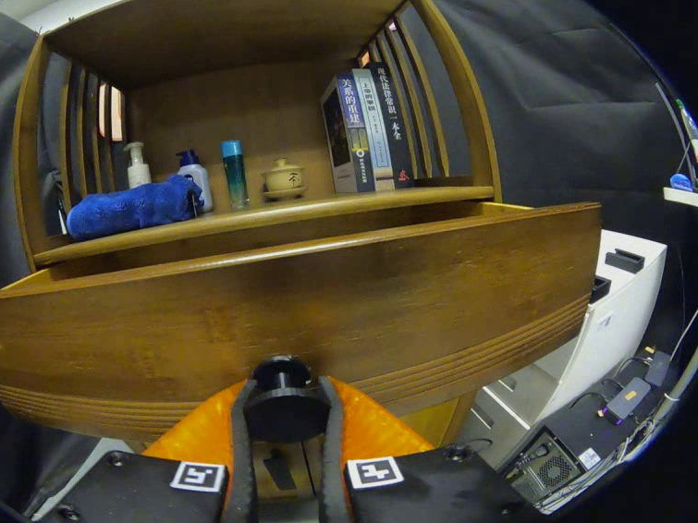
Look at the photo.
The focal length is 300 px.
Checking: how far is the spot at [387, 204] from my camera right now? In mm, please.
285 millimeters.
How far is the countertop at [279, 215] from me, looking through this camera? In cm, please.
26.1 centimeters.
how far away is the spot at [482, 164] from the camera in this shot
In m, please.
0.320 meters.
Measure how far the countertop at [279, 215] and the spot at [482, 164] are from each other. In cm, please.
24.6 centimeters.
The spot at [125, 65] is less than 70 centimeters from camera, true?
Yes.
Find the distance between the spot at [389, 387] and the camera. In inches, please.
6.4 inches.
